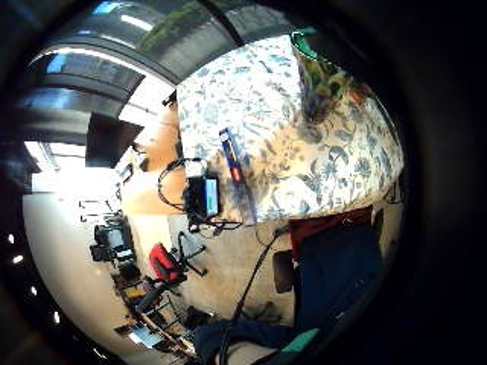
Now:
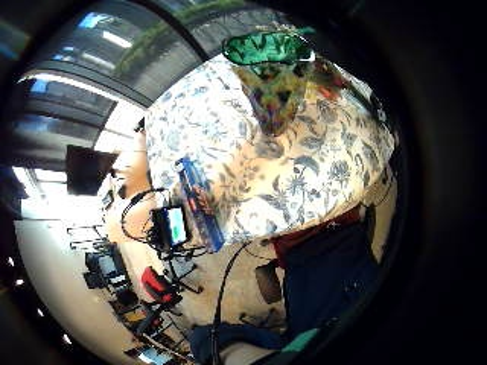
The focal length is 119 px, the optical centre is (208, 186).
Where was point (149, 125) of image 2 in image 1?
[183, 98]
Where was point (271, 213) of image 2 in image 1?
[306, 194]
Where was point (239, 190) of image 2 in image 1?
[279, 168]
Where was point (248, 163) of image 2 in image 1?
[290, 143]
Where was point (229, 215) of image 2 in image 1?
[266, 191]
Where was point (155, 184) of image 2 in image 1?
[189, 156]
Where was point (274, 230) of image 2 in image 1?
[307, 211]
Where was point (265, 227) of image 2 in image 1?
[299, 206]
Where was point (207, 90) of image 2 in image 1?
[249, 70]
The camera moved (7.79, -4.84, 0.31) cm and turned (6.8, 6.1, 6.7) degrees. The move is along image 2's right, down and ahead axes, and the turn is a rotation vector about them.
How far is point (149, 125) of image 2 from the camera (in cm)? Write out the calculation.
Same point in image 1: (183, 98)
Lens distortion: too large to triangulate
Depth by eye ≈ 55.1 cm
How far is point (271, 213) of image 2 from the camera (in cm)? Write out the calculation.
Same point in image 1: (306, 194)
Lens distortion: too large to triangulate
Depth by eye ≈ 29.2 cm
